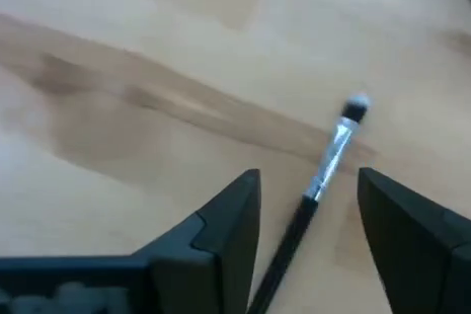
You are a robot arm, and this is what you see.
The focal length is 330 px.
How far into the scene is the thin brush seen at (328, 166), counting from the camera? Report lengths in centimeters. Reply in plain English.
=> The distance between the lens and the thin brush seen at (328, 166) is 16.1 cm.
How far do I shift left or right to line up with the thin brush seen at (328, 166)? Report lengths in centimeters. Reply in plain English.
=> The lateral offset of the thin brush seen at (328, 166) from the gripper fingertips is 1.1 cm right.
